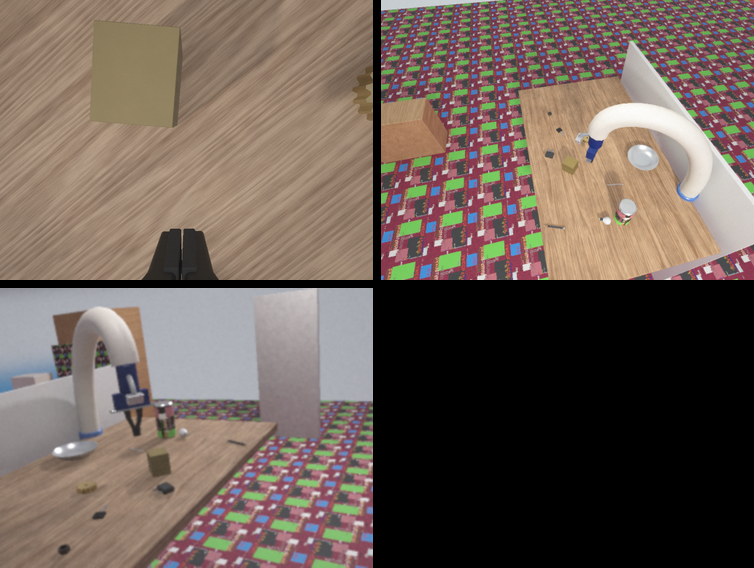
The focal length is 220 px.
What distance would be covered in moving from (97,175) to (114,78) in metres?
0.102

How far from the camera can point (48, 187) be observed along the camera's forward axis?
0.199 m

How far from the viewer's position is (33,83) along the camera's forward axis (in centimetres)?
19.0

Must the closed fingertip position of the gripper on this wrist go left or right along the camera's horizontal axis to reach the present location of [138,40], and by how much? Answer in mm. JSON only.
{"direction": "left", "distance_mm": 26}

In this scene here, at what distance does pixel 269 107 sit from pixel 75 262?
22.3 centimetres

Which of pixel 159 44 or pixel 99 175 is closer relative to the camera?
pixel 159 44

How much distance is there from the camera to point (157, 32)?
5.04 inches

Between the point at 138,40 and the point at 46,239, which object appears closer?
the point at 138,40

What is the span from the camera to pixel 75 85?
0.190 metres

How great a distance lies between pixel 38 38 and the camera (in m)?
0.187

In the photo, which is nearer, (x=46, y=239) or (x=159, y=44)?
(x=159, y=44)

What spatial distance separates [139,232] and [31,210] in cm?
9.9

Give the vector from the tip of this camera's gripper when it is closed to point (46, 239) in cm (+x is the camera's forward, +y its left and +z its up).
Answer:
(9.4, 12.7, -3.9)

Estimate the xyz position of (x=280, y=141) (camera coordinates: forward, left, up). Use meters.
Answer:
(0.193, -0.081, -0.002)

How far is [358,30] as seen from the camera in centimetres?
18.4

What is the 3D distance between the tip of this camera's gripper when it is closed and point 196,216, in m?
0.093

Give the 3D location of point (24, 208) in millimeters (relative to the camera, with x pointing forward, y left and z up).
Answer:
(201, 146, -62)

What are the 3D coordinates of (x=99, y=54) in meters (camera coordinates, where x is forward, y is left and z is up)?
(0.129, 0.050, 0.050)

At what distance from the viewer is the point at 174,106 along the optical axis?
0.132 meters

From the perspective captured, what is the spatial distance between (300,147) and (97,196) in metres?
0.185

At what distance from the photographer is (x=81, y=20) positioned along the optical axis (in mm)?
185

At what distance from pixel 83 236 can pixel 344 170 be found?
241mm

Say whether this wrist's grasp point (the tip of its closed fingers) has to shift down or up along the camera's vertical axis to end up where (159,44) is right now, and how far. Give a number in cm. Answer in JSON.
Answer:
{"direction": "up", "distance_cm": 10.7}

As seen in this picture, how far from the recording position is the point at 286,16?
0.184m

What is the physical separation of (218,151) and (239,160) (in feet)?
0.068
